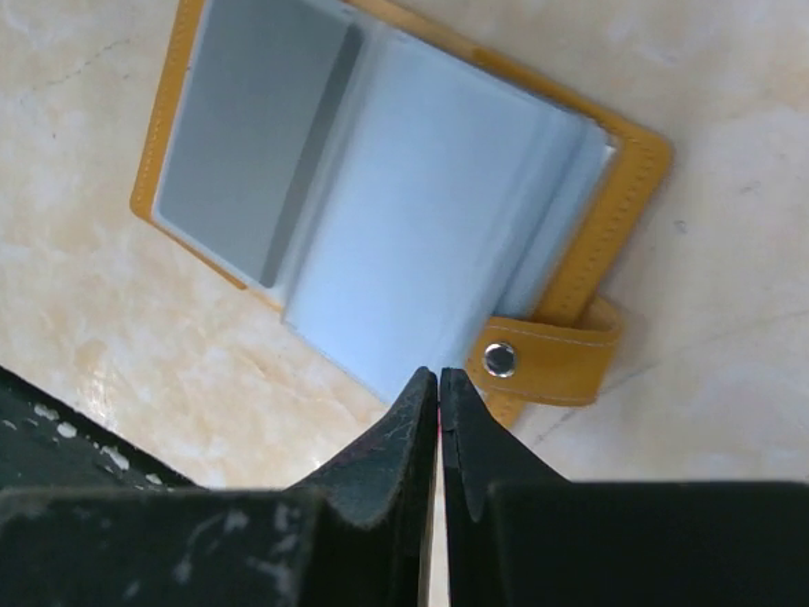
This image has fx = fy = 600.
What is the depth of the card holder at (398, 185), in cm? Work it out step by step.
Physical size: about 9.9 cm
Opposite edges: (312, 343), (461, 37)
Size in pixels = sqrt((461 - 312)^2 + (343 - 37)^2) = 340 px
Depth = focal length * physical size / size in pixels = 600 * 9.9 / 340 = 17.5 cm
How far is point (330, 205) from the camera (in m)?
0.175
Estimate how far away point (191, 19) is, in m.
0.189
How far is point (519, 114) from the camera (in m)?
0.149
